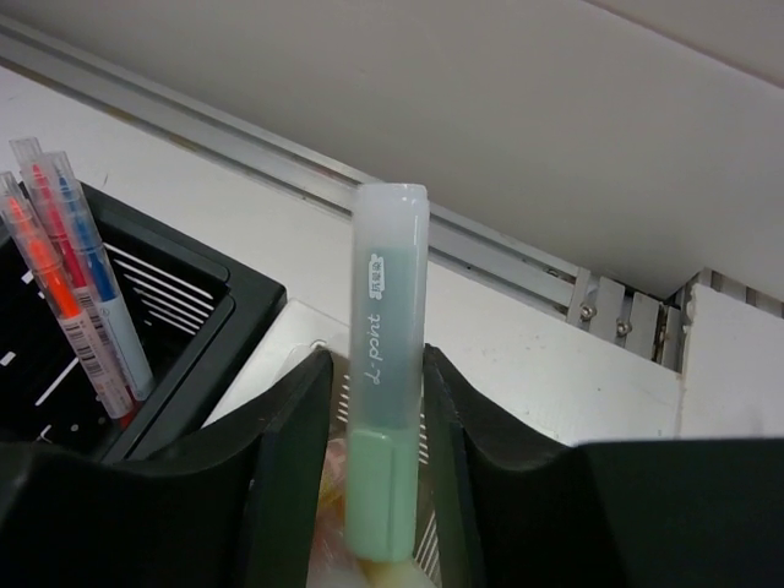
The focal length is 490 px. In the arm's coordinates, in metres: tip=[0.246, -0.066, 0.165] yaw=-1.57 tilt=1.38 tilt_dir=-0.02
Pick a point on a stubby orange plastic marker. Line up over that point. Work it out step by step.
Stubby orange plastic marker: pixel (17, 213)
Where the gripper would land: (377, 360)
Offset right in the image ≈ -0.122 m
Offset up in the image ≈ 0.047 m
Image right, in the arm's axes = (cos(yaw), sin(yaw)) = (cos(-1.57), sin(-1.57)) = (0.001, -1.000)
Image up, in the arm's axes = (-sin(yaw), cos(yaw)) = (1.000, 0.001)
Move = offset right × image right + offset up × image up = -0.122 × (0.001, -1.000) + 0.047 × (1.000, 0.001) = (0.047, 0.122) m
Goal = tip + move = (0.246, -0.066) + (0.047, 0.122) = (0.293, 0.056) m
Length of the move = √(0.047² + 0.122²) = 0.131 m
Lined up before the move (within 0.02 m)? 0.131 ≥ 0.02, so no
